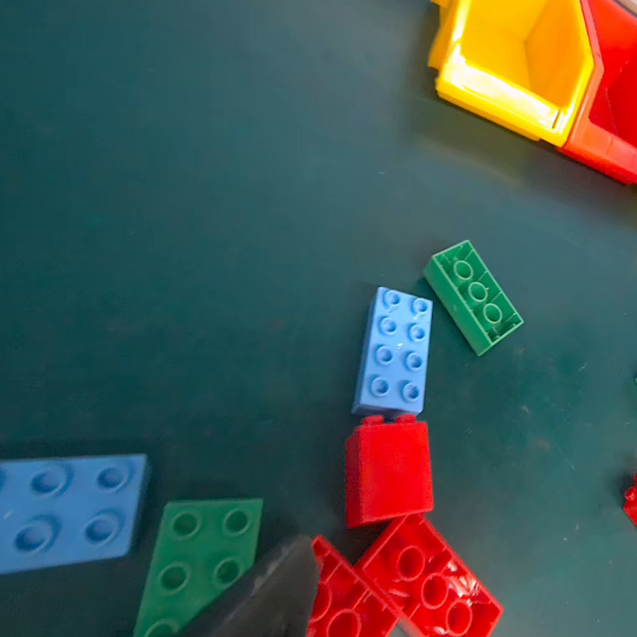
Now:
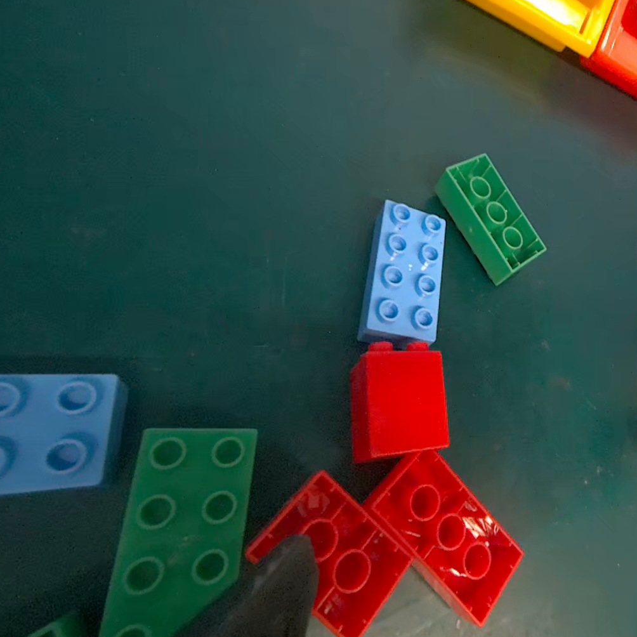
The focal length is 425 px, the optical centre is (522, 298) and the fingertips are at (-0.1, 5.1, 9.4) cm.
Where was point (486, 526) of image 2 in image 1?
[467, 585]
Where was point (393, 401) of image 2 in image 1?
[383, 469]
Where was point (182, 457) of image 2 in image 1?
[197, 528]
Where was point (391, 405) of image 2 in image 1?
[381, 473]
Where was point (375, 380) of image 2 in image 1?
[367, 451]
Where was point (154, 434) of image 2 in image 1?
[174, 508]
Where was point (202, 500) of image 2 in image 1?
[213, 566]
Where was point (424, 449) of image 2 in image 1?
[411, 513]
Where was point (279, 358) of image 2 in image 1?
[282, 432]
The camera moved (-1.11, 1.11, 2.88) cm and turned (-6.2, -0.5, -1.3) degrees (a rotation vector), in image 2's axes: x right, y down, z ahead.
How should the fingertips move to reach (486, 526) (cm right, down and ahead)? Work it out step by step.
Match in image 1: (467, 585)
Lens distortion: small
With the camera's turn undone = (467, 585) rotated by (6.2, 0.5, 1.3) degrees = (469, 521)
Disparity in x = 469 − 486 = -17 px
Pixels from centre = 469 − 522 = -53 px
Depth = (focal length × move right − pixels from centre × move ahead) ÷ disparity = (425 × (-1.11) − (-53) × 2.88) ÷ (-17) = (-471.75 − (-152.64)) ÷ (-17) = -319.11 ÷ (-17) = 18.8 cm
Right of the camera ≈ -1.6 cm
Down from the camera ≈ 9.4 cm
Offset = (right, down, depth) − fingertips = (-1.6, 9.4, 18.8) − (-0.1, 5.1, 9.4) = (-1.5, 4.3, 9.4) cm
Between the fingers? no
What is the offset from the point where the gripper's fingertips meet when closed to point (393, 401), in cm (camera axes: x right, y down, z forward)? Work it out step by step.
Match in image 1: (383, 469)
Lens distortion: small, but non-square pixels can throw off triangulation
Depth by eye ≈ 16.8 cm
Right of the camera ≈ -5.1 cm
Down from the camera ≈ 3.8 cm
Offset = (right, down, depth) − fingertips = (-5.1, 3.8, 16.8) − (-0.1, 5.1, 9.4) = (-5.0, -1.3, 7.4) cm
Between the fingers? no
